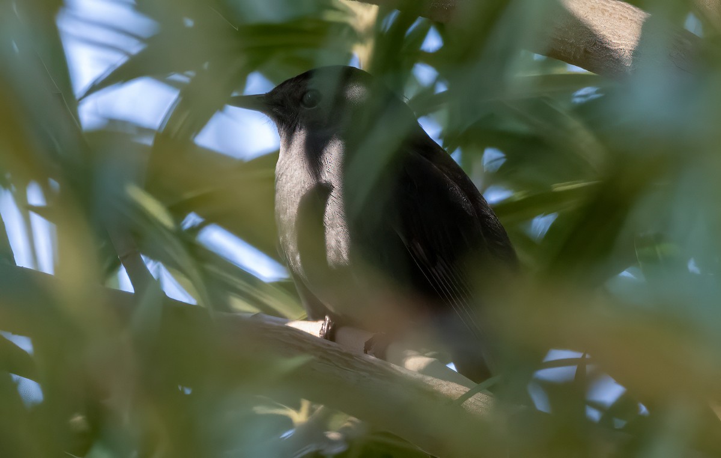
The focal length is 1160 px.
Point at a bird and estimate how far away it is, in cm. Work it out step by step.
Position in the image: (381, 215)
Endpoints: (288, 80), (489, 375)
Span in pixels = sqrt((489 - 288)^2 + (375 - 80)^2) = 357 px
Physical span: about 11.5 cm
Depth = focal length * physical span / span in pixels = 1160 * 11.5 / 357 = 37.4 cm
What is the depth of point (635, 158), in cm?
20.8
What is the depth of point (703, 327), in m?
0.199
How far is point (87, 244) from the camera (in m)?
0.220
